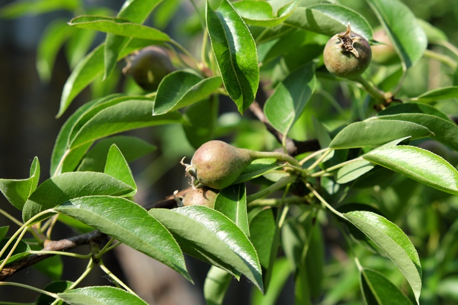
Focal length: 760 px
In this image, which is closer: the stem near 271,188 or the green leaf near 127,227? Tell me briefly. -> Should be the green leaf.
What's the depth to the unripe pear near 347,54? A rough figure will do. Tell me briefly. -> Close to 0.37m.
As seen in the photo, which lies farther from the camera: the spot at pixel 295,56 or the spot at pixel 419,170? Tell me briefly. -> The spot at pixel 295,56 is deeper.
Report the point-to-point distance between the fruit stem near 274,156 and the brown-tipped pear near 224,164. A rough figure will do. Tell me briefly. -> The distance is about 0.04m.
